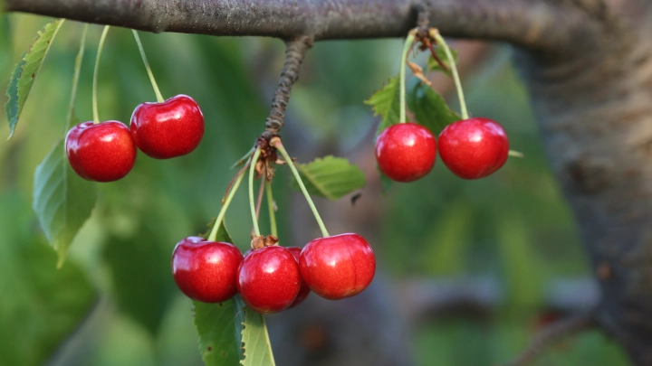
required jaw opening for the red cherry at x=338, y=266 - 2.1 cm.
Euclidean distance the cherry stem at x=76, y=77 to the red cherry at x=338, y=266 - 10.6 cm.
